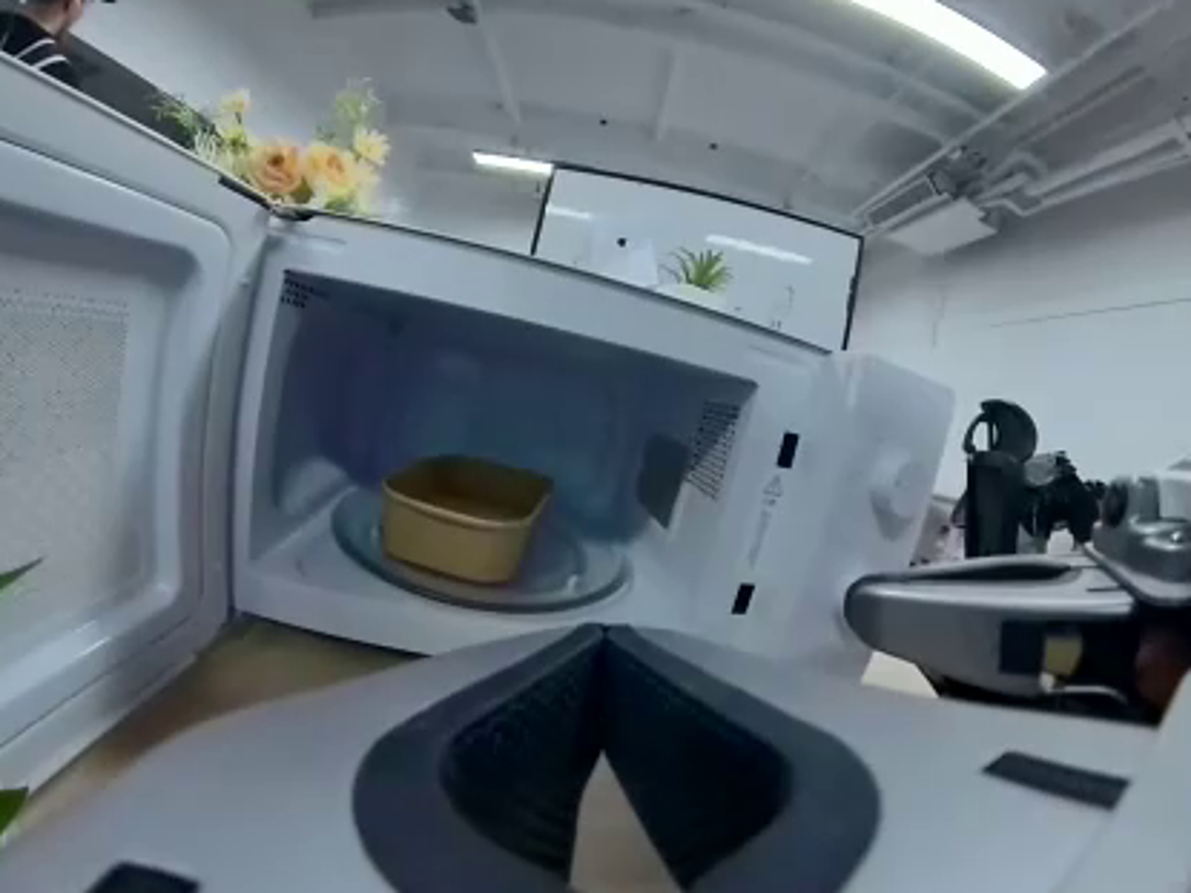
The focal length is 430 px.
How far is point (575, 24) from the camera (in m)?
2.406
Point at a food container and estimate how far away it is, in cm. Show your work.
Position in the image: (457, 541)
Endpoints: (384, 496), (529, 534)
Apparent size = sqrt((529 - 384)^2 + (534 - 496)^2) = 150 px
Real size: about 9.8 cm
Depth = focal length * real size / apparent size = 430 * 9.8 / 150 = 28.1 cm
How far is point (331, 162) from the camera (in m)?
0.240
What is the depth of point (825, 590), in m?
0.239
